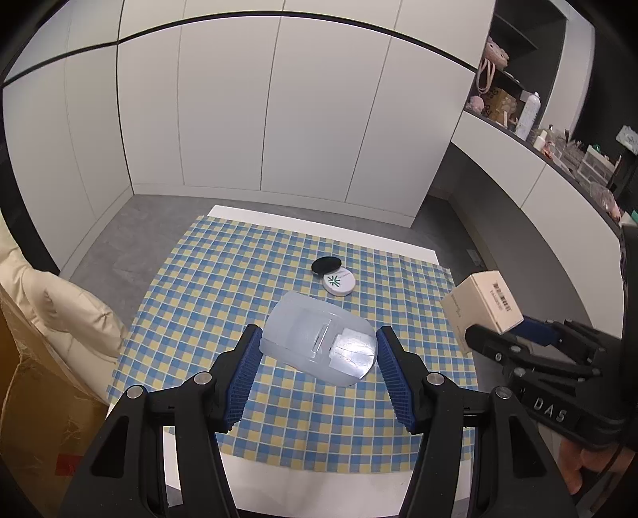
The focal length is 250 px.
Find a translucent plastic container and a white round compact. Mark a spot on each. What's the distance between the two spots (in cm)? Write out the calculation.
Translucent plastic container: at (319, 338), depth ≈ 10.8 cm
White round compact: at (339, 283), depth ≈ 41.9 cm
Gap across the image ≈ 3.9 cm
Depth gap = 41.9 − 10.8 = 31.1 cm
Distance = √(gap across the image² + depth gap²) = √(3.9² + 31.1²) = 31.3 cm
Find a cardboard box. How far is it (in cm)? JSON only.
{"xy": [481, 299], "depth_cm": 14.9}
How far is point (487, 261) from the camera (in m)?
1.366
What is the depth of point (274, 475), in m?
0.216
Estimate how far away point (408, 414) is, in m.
0.065
